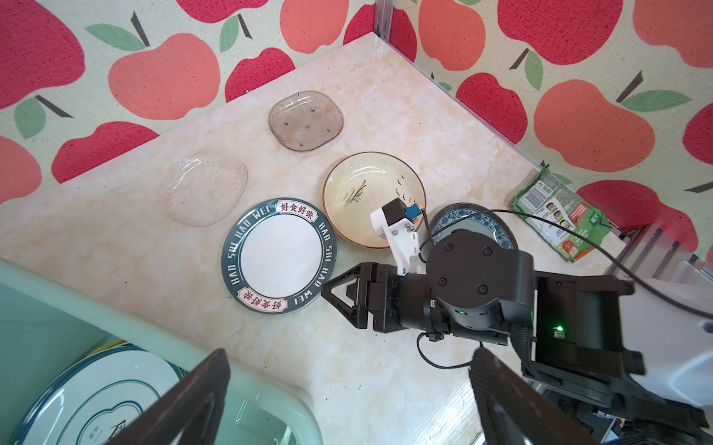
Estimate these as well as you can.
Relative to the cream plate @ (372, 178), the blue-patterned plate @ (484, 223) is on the right in the image.
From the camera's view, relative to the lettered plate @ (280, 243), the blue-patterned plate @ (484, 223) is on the right.
